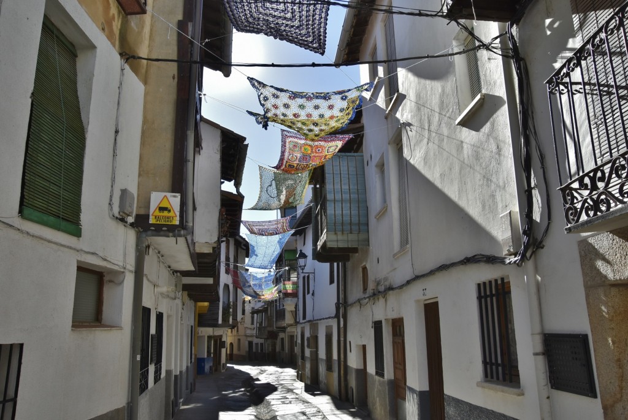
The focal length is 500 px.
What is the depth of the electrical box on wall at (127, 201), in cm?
613.7
